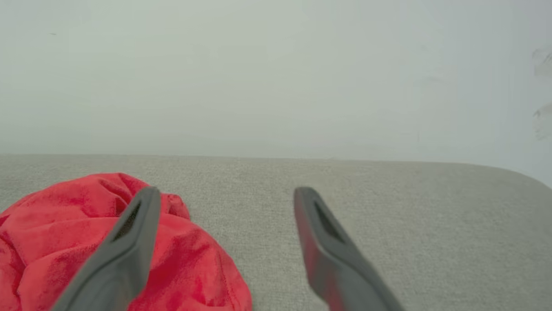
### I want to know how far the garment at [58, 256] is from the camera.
191 millimetres

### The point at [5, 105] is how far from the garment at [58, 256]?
606 millimetres

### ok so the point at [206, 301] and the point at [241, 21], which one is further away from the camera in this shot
The point at [241, 21]

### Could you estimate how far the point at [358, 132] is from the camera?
647 millimetres

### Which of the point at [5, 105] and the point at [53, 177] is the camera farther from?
The point at [5, 105]

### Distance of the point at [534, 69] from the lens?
604 millimetres

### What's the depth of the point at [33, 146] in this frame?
650 millimetres

